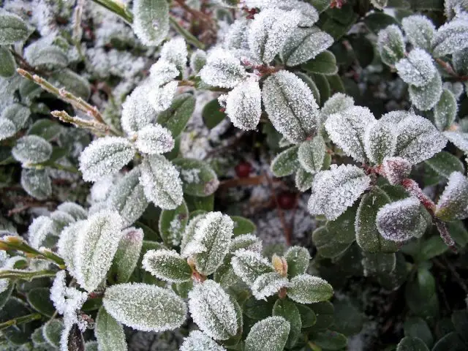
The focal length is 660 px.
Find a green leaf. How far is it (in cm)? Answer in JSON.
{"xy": [197, 177], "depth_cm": 17.9}
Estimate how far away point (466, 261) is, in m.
0.19
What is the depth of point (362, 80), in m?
0.21
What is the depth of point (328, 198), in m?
0.14
